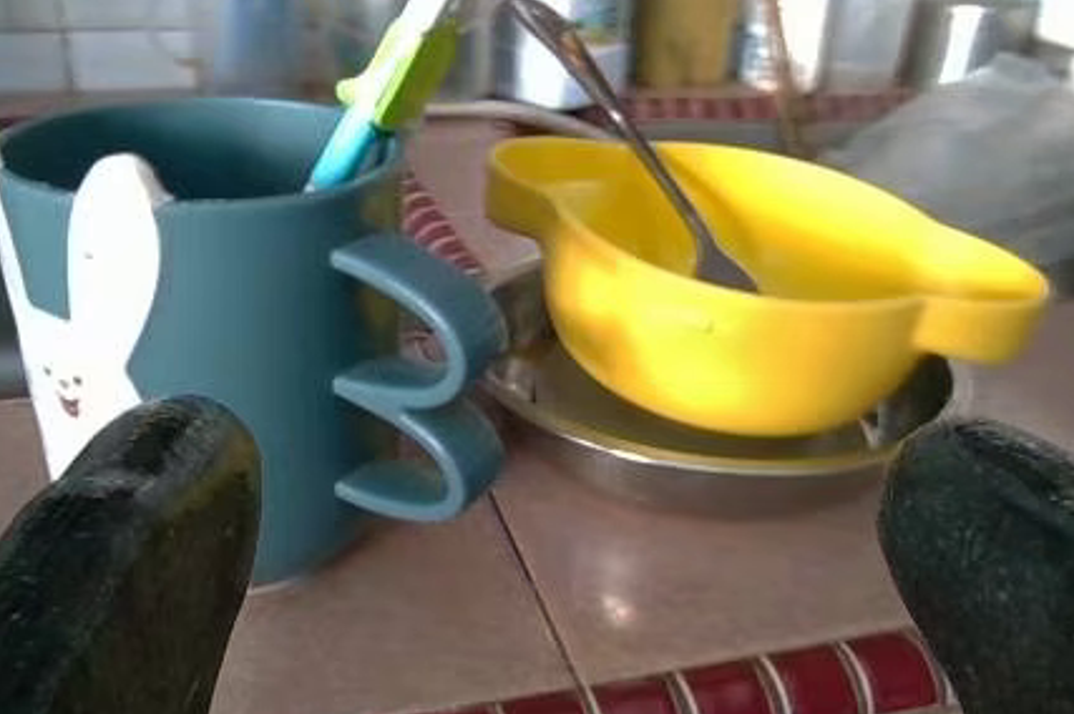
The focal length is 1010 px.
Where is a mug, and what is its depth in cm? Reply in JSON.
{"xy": [230, 285], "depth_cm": 17.4}
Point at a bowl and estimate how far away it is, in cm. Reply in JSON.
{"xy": [710, 373], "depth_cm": 23.4}
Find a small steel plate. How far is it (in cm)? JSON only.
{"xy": [622, 448], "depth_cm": 23.7}
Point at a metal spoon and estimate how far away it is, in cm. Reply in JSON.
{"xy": [710, 247], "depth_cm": 28.4}
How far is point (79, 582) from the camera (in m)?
0.066
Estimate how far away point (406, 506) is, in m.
0.199
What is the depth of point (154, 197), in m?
0.166
